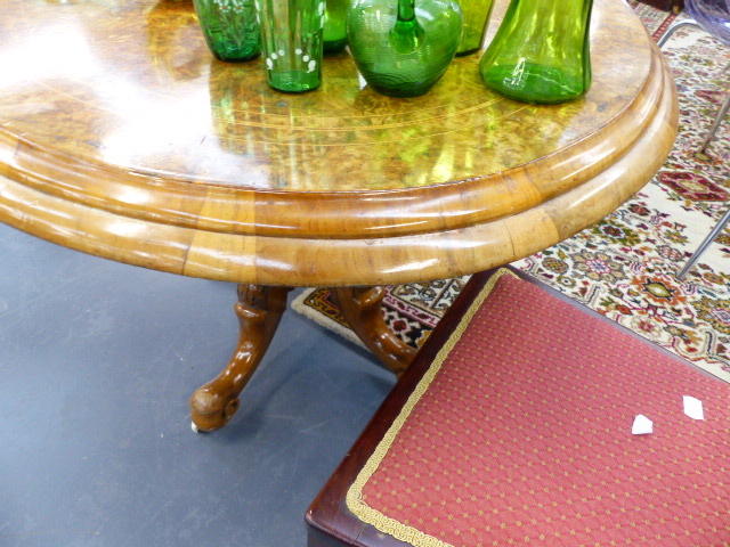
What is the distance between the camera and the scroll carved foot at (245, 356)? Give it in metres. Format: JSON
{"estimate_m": 1.6}
